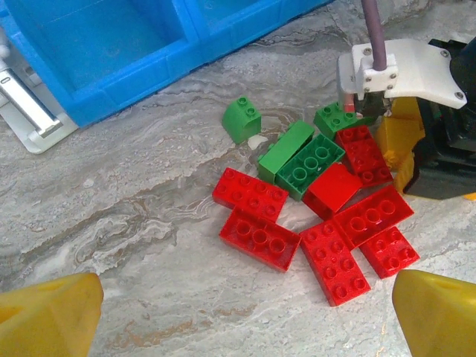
Quick one: depth of the red legos @ 332,189? 25.4 cm
Sideways adjustment for the red legos @ 332,189? 7.5 cm right
